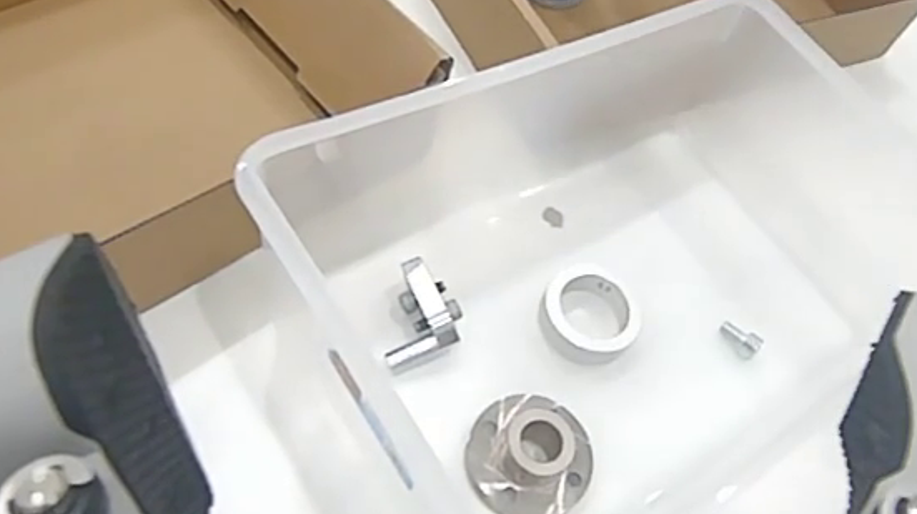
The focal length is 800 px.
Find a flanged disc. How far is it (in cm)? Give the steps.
Pixel: (533, 459)
Edge pixels: (482, 412), (575, 505)
Size in the image = √((575 − 482)² + (505 − 412)²) = 132 px
Real size ≈ 5.6 cm
Depth = focal length × real size ÷ size in the image = 800 × 5.6 ÷ 132 = 33.9 cm
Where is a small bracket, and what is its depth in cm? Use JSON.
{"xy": [425, 323], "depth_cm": 37.0}
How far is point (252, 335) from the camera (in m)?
0.362
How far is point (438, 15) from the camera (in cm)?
50.1
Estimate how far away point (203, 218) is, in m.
0.333
